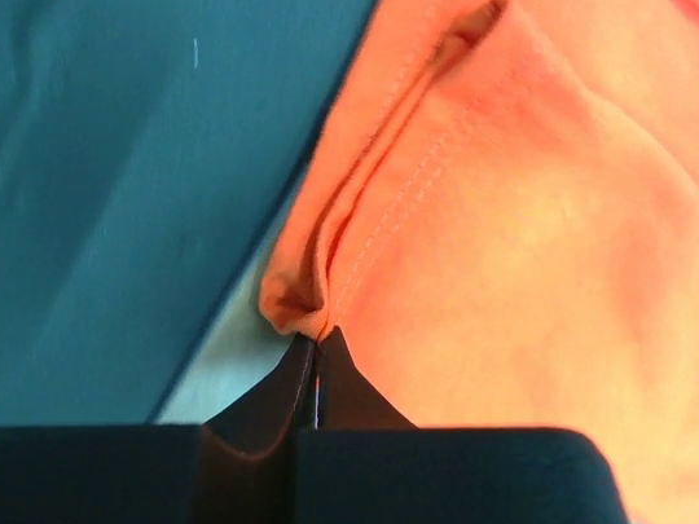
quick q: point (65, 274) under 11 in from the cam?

Yep

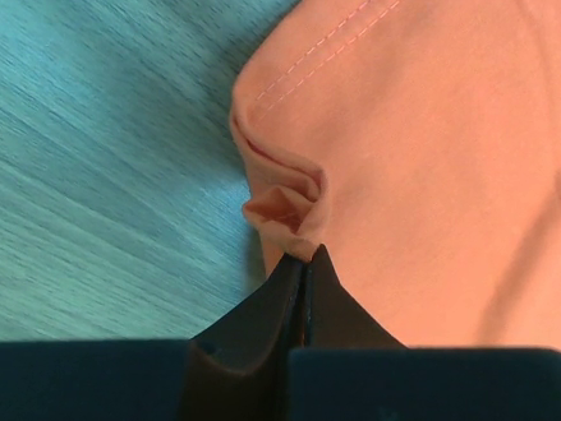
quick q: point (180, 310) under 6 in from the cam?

Nope

